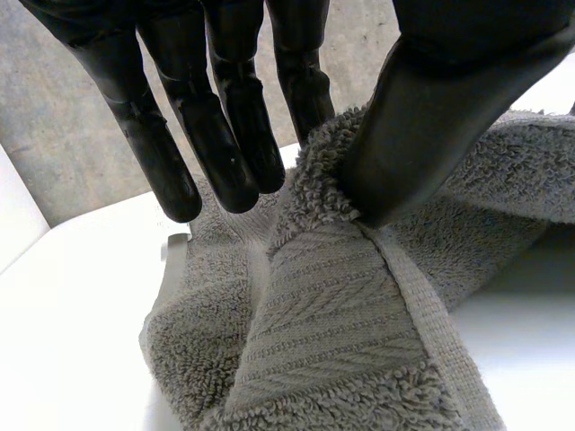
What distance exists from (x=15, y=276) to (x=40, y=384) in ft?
0.770

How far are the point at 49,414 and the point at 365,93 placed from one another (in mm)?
687

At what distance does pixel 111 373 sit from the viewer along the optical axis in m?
0.264

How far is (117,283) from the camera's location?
0.377 meters

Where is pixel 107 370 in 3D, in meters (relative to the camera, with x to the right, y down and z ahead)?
(-0.138, 0.116, 0.267)

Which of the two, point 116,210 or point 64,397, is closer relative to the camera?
point 64,397

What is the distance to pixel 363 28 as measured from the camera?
667 mm

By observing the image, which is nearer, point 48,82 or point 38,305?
point 38,305

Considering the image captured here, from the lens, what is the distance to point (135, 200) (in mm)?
622

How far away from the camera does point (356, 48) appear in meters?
0.676

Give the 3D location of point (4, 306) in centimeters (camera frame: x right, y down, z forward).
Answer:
(-30.6, 9.5, 37.7)

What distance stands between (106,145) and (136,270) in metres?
0.331

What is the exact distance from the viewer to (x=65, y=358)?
28.8 centimetres

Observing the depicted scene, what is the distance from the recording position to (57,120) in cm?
58.9

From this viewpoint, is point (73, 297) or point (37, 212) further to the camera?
point (37, 212)

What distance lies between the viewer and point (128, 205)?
607 mm

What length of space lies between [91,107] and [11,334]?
407 millimetres
